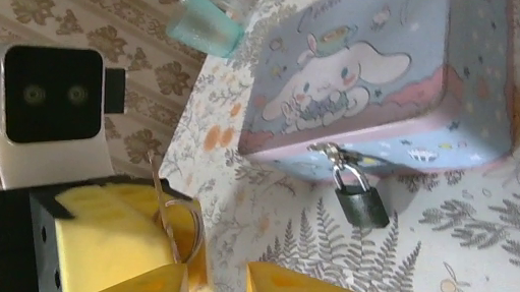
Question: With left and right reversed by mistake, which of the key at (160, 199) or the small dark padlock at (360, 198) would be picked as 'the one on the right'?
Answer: the key

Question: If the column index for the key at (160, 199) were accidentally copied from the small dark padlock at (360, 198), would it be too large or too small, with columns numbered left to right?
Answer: too large

